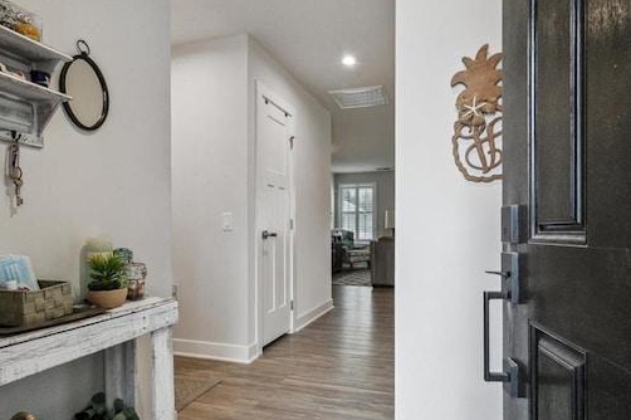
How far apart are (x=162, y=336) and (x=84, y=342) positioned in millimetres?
355

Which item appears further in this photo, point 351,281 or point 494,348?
point 351,281

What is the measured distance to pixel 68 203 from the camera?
4.76 ft

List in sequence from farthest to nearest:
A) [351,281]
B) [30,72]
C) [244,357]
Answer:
[351,281], [244,357], [30,72]

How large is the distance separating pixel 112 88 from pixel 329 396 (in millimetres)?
2057

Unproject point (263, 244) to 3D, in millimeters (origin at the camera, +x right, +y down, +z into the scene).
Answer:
(-458, 309, 3485)

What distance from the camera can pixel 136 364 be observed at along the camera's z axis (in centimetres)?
162

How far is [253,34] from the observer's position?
3249mm

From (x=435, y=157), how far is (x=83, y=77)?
4.69 feet

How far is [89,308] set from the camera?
1.34 meters

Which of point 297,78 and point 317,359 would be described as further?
point 297,78

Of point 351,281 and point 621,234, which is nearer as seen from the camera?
point 621,234

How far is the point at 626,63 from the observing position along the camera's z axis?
0.46 metres

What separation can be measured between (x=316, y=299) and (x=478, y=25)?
11.7 ft

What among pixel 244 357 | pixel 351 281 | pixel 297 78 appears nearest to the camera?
pixel 244 357

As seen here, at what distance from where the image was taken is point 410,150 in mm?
1760

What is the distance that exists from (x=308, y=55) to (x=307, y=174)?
134 centimetres

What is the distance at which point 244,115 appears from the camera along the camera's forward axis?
3.21m

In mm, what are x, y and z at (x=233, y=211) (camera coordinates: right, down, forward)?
(-662, 20, 3213)

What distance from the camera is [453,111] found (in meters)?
1.70

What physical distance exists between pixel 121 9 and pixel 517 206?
174 centimetres

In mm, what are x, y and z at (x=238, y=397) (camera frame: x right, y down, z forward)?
(-484, 1180, 2431)

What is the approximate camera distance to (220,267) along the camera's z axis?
3233 millimetres
